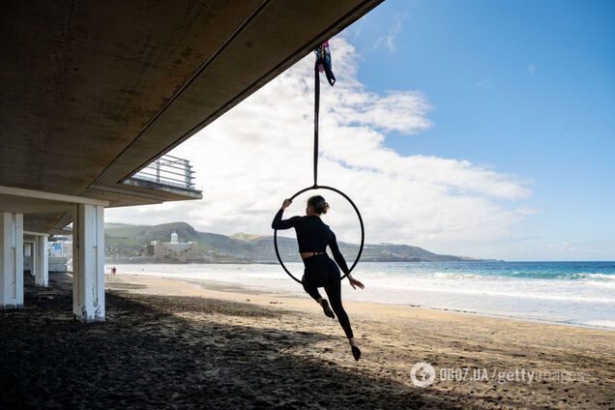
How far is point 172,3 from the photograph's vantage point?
11.8 feet

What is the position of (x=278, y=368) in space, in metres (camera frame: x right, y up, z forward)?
(-0.48, -2.74, 7.88)

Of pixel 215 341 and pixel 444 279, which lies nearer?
pixel 215 341

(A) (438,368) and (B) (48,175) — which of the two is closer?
(A) (438,368)

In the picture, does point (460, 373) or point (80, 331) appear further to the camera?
point (80, 331)

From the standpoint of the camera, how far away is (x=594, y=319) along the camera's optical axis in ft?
61.3

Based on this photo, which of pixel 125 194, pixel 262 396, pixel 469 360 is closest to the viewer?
pixel 262 396

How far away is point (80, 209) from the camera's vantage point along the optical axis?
1315 cm

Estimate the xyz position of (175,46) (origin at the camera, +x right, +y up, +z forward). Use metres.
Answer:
(-1.21, 1.44, 4.31)

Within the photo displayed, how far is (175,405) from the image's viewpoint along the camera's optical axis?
19.2 feet

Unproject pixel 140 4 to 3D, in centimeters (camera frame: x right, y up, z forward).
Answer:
(-127, 153, 359)

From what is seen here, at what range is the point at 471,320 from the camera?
17078 millimetres

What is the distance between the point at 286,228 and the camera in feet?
21.5

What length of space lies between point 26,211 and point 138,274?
176 ft

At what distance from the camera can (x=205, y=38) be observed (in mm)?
4168

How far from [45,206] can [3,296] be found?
393 cm

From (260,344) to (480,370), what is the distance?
4.39m

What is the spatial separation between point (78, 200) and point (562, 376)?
1209cm

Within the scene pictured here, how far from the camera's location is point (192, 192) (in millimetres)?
13961

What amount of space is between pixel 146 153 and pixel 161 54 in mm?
4342

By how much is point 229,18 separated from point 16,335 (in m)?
9.43

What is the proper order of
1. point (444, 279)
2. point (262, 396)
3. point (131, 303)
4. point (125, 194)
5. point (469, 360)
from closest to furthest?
point (262, 396)
point (469, 360)
point (125, 194)
point (131, 303)
point (444, 279)

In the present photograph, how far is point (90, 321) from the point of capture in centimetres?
1262
